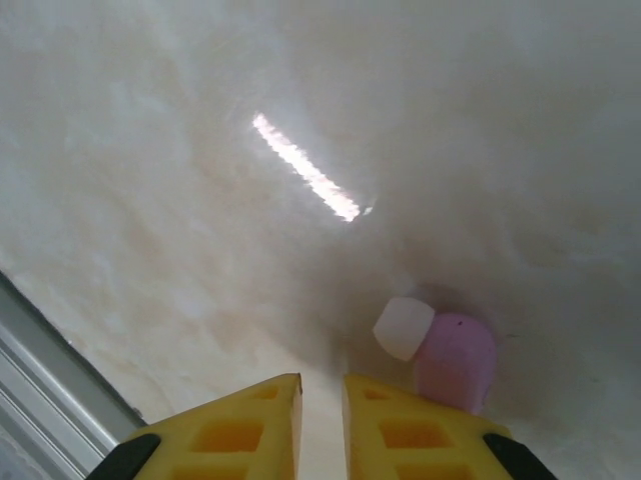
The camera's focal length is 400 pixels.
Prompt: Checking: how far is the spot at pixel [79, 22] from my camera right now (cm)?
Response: 9.1 cm

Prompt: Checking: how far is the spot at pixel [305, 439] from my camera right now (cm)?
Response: 11.3 cm

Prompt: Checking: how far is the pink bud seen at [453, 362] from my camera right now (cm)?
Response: 7.4 cm

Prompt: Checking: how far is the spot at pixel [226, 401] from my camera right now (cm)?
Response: 7.6 cm

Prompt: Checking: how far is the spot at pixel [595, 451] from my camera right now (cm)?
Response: 8.0 cm

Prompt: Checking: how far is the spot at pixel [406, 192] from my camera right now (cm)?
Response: 7.6 cm

